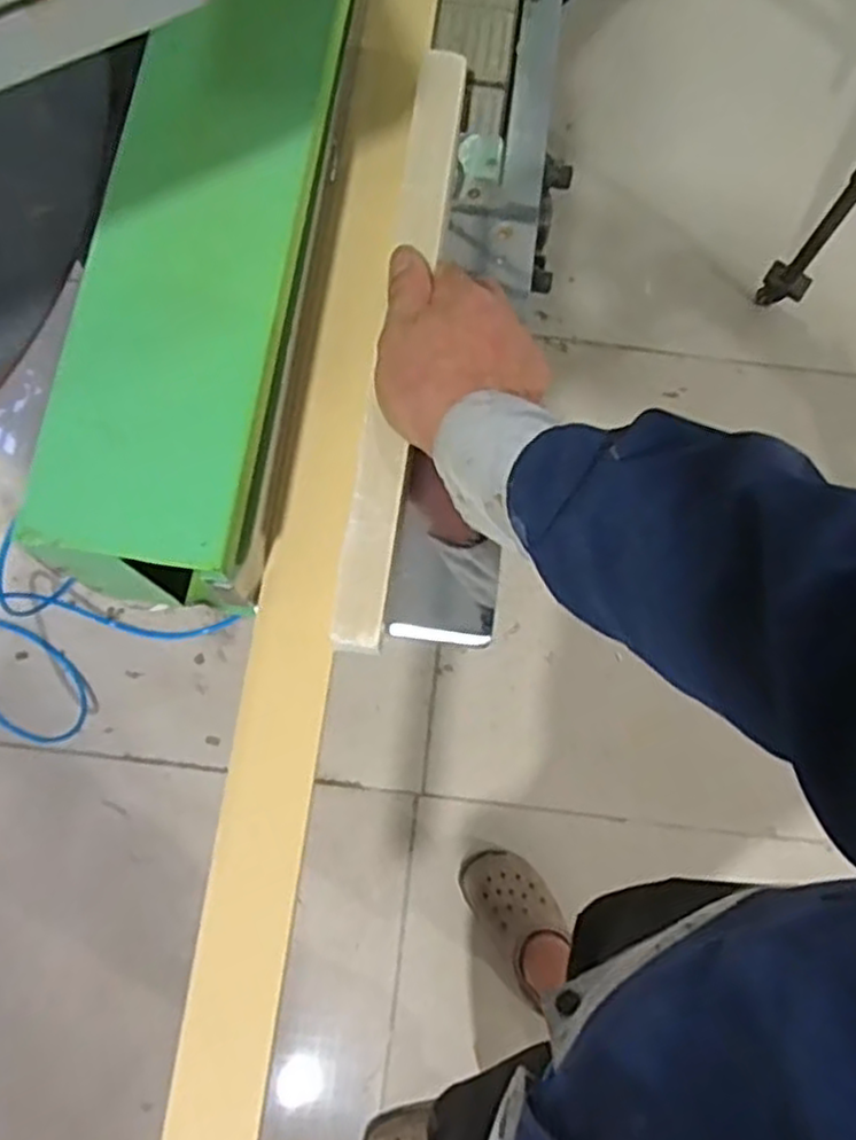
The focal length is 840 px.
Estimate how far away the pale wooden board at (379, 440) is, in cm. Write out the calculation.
Endpoints: (447, 51), (351, 651)
Real size ≈ 34.3 cm
Size in pixels = √((447 - 351)² + (651 - 51)²) = 608 px
Distance from the camera = focal length × real size / size in pixels = 840 × 34.3 / 608 = 47.4 cm
